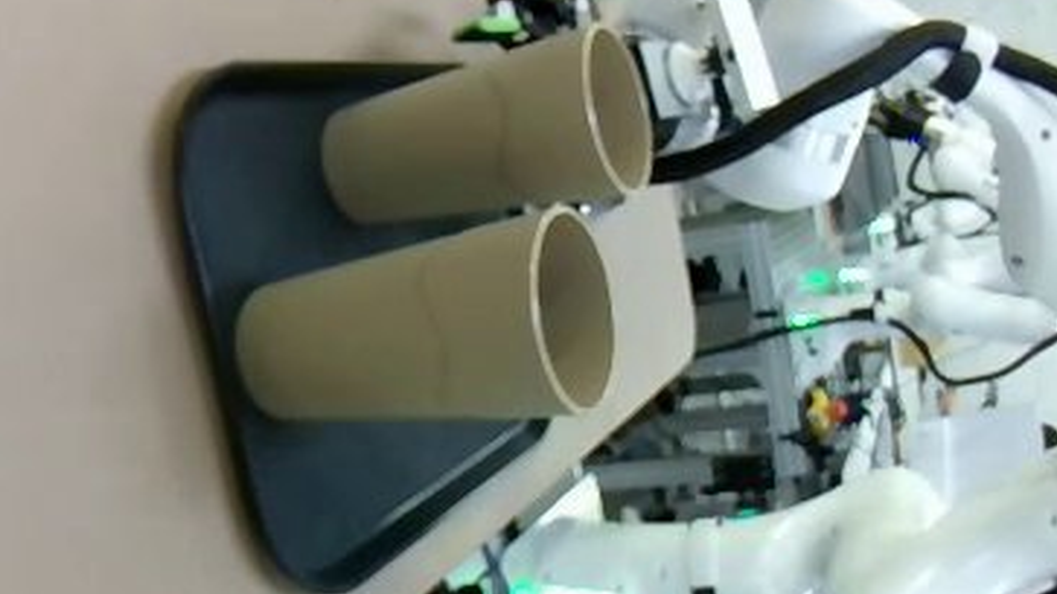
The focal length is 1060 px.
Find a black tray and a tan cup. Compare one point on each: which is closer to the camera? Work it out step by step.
Black tray: at (336, 493), depth ≈ 53.9 cm
Tan cup: at (478, 324), depth ≈ 40.6 cm
Compare the depths: 40.6 < 53.9
Answer: tan cup
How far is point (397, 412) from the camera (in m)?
0.457
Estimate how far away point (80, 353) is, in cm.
40.3
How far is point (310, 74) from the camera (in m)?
0.537
